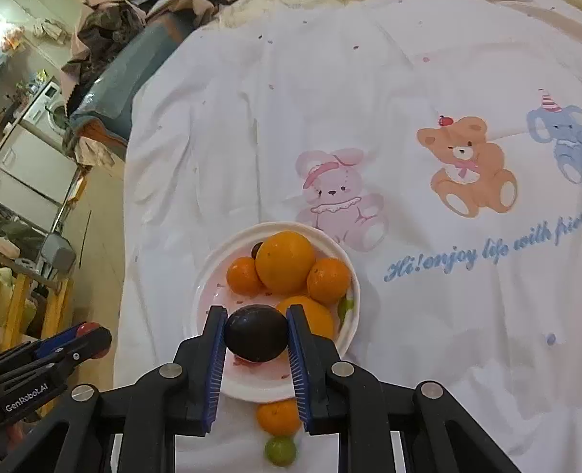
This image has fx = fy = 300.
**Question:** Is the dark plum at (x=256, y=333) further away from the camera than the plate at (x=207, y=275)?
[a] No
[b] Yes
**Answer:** [a]

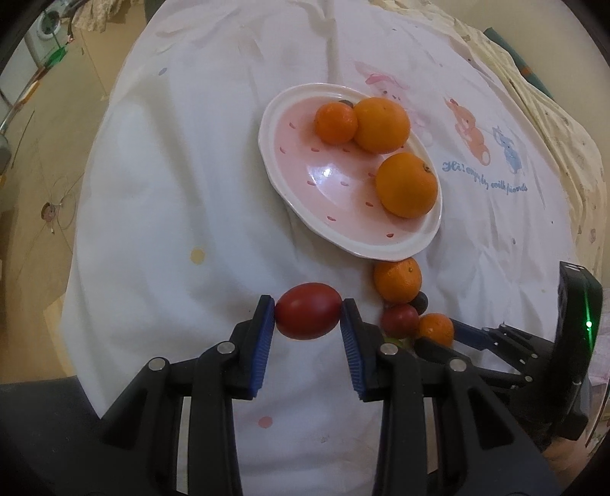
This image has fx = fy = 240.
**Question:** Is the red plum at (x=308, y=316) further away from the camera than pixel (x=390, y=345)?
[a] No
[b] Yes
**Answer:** [b]

